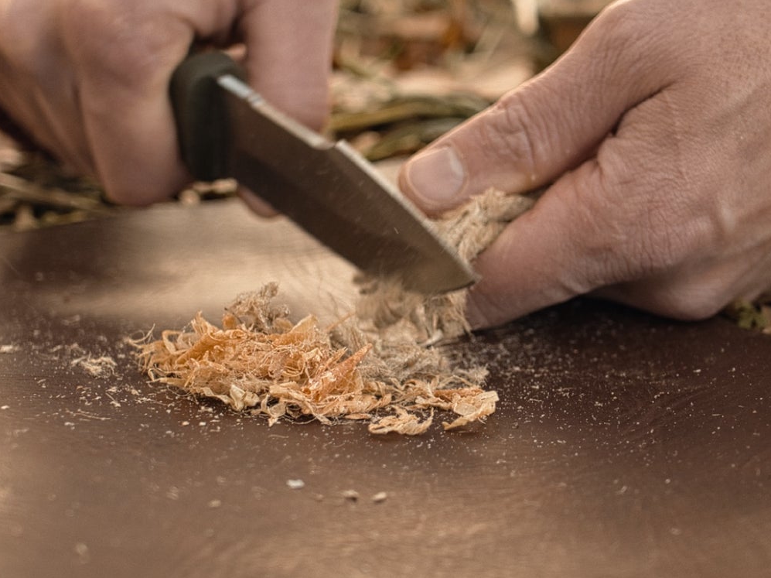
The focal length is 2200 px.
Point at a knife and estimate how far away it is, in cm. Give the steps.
Position in the image: (305, 177)
Edge pixels: (170, 79), (459, 287)
Size in pixels = sqrt((459 - 170)**2 + (287 - 79)**2) = 356 px
Real size ~ 11.8 cm
Depth = focal length * real size / size in pixels = 2200 * 11.8 / 356 = 72.9 cm
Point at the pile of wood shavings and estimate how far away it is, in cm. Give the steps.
Position in the image: (345, 350)
Edge pixels: (154, 380), (463, 326)
Size in pixels = sqrt((463 - 154)**2 + (380 - 326)**2) = 314 px
Real size ~ 9.7 cm
Depth = focal length * real size / size in pixels = 2200 * 9.7 / 314 = 68.0 cm
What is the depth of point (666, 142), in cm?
69.5
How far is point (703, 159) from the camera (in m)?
0.69
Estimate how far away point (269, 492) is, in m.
0.61
